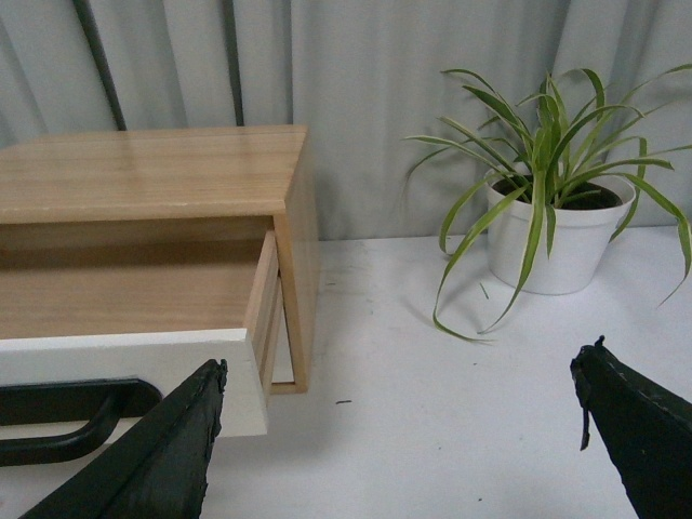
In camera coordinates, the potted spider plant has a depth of 47.5 cm.
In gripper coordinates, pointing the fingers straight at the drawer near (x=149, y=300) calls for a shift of 18.3 cm to the left and 14.8 cm down.
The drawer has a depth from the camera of 38.0 cm.
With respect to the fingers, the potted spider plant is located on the right.
